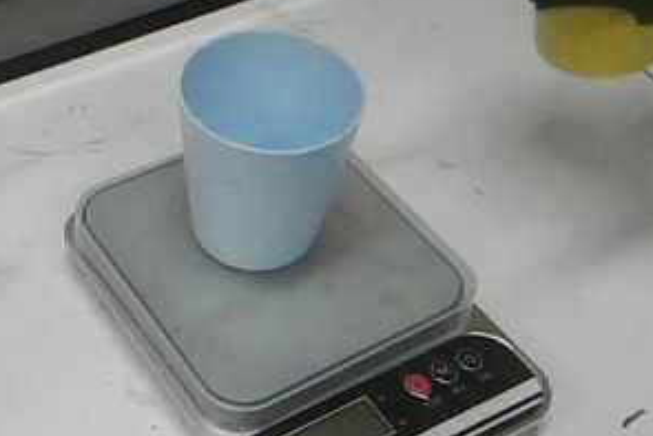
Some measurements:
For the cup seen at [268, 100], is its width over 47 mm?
Yes.
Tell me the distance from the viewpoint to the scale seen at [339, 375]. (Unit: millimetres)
451 mm.
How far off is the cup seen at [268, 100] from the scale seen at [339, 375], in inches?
4.8 in.
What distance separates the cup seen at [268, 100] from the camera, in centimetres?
46.8 cm.
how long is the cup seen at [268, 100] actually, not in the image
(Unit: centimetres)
10.0 cm.
